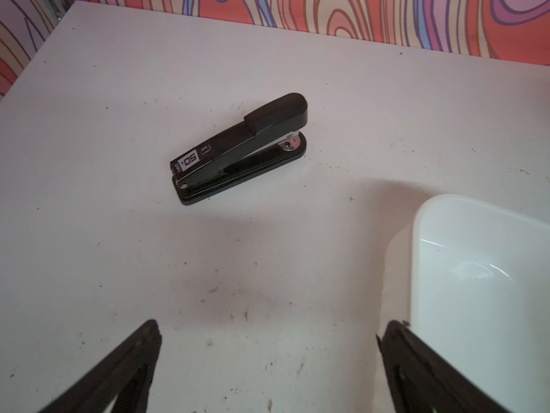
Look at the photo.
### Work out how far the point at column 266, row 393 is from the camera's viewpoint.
I'd say 18.0 cm.

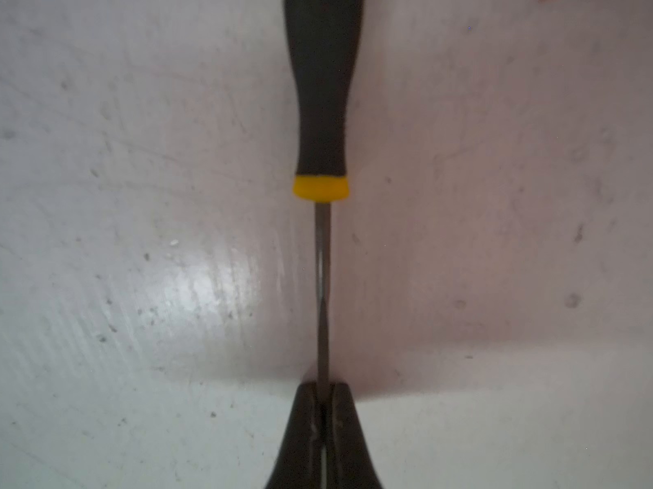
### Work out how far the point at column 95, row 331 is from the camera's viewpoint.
I'd say 8.8 cm.

